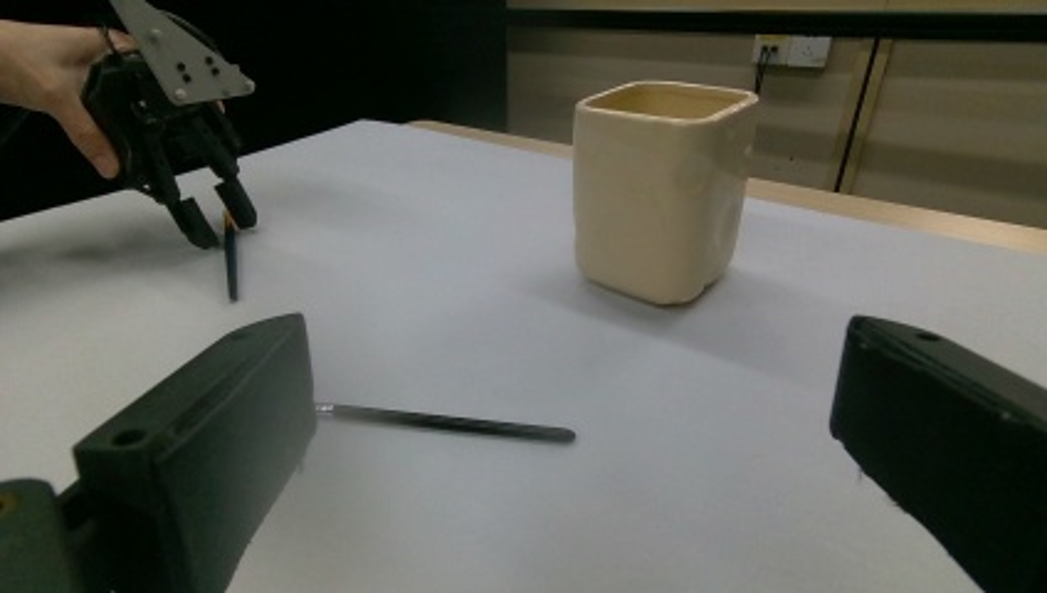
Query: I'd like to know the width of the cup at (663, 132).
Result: Approximately 94 millimeters
